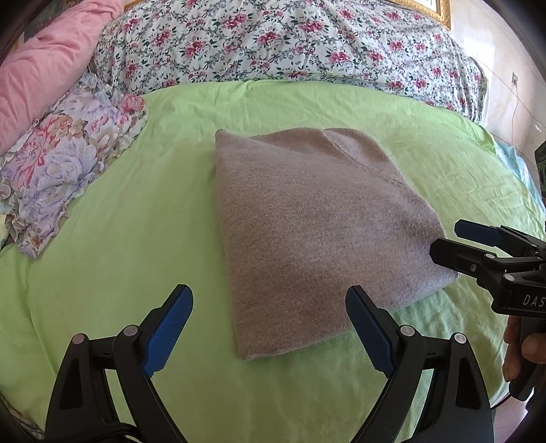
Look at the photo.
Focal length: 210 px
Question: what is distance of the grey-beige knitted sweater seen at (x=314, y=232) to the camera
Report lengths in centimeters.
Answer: 17.3cm

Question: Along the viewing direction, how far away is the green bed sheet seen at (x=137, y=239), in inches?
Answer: 9.0in

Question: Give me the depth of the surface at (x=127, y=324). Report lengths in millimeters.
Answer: 160mm

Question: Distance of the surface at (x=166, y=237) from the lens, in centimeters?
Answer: 22.9cm

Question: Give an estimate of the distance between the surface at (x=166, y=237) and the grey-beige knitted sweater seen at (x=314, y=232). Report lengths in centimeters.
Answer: 17.0cm

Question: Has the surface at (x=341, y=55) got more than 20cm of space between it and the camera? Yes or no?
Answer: Yes

